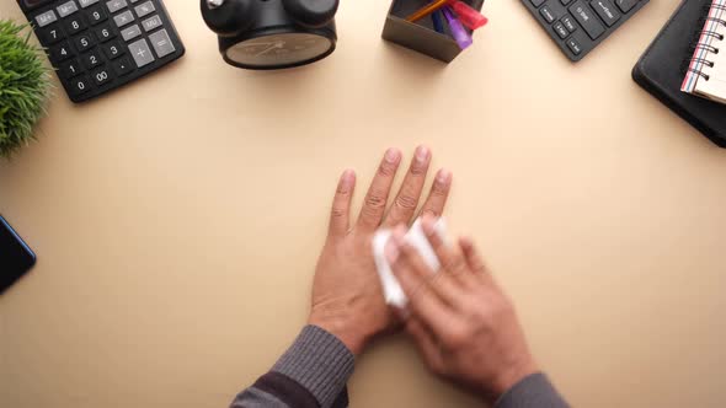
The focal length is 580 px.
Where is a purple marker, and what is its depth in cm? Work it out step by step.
Position in the image: (457, 28)
Edge pixels: (446, 6), (468, 46)
Size in the image = √((468 − 446)² + (46 − 6)²) = 46 px
Physical size ≈ 4.0 cm
Distance from the camera = focal length × physical size / size in the image = 580 × 4.0 / 46 = 50.4 cm
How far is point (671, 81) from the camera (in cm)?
54.5
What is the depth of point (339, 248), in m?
0.54
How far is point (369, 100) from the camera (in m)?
0.55
